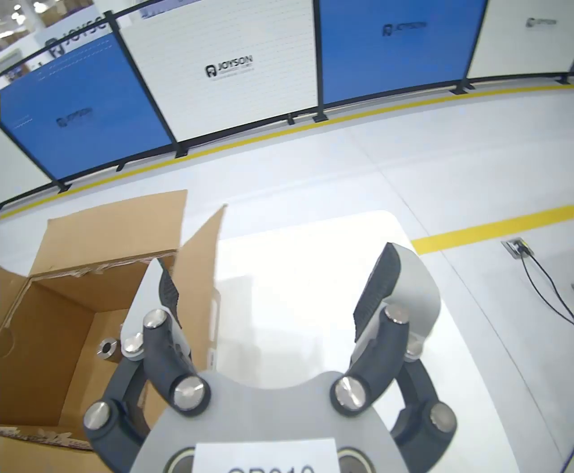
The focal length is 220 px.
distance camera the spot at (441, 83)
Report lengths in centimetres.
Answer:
Depth: 211.9 cm.
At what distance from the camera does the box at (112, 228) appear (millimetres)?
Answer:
I'd estimate 352 mm.
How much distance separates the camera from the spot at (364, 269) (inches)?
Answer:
About 16.2 in.
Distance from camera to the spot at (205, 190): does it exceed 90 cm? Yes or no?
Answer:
yes
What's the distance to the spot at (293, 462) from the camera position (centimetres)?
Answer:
It's about 4.8 cm away.
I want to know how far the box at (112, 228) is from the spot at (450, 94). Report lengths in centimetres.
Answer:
Just about 309.5 cm.
